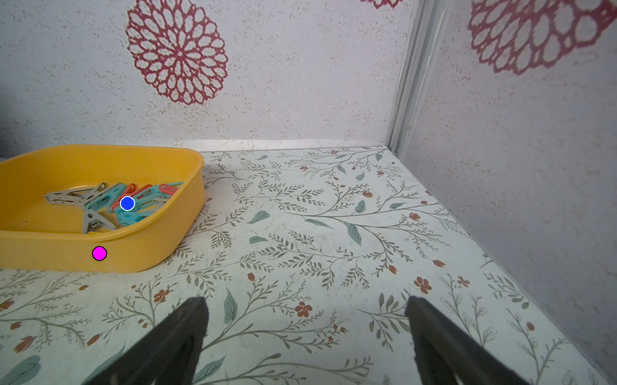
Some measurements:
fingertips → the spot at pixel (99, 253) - 22.1 cm.
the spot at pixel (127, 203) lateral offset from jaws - 25.0 cm left.
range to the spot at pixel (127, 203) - 29.9 cm.
